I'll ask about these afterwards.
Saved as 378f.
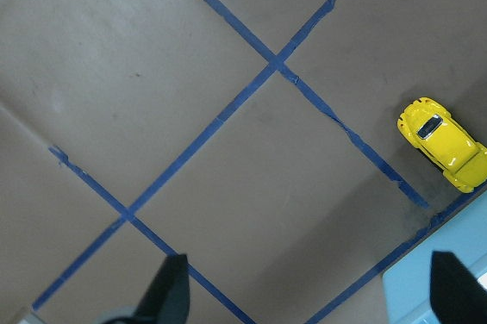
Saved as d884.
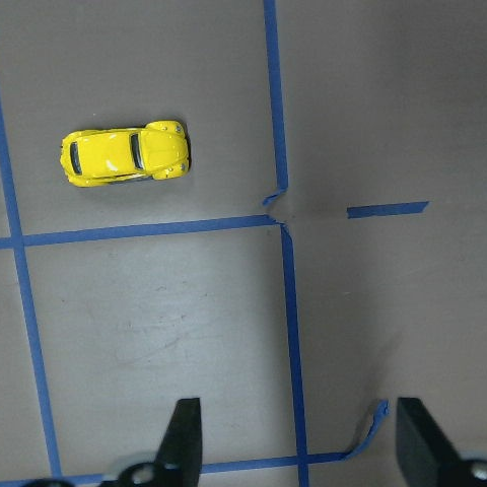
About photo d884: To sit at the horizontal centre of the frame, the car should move right.
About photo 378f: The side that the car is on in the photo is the right.
